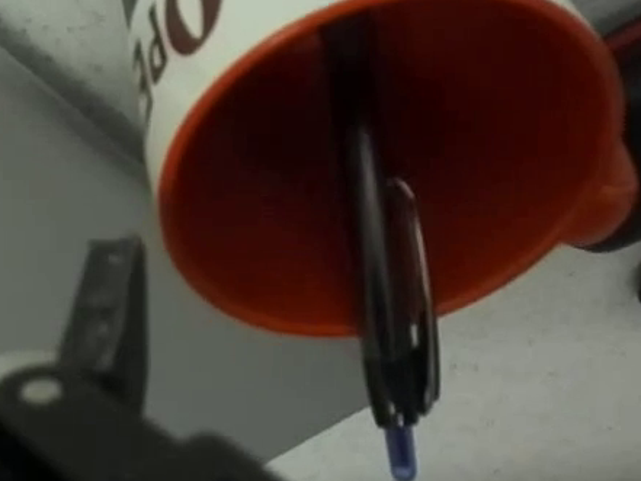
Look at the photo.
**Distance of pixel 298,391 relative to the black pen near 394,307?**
about 6.7 inches

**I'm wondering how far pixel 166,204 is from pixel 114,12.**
about 4.2 inches

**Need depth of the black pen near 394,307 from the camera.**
about 8.0 inches

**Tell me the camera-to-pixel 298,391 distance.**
about 14.5 inches

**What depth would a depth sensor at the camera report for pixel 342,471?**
about 17.3 inches

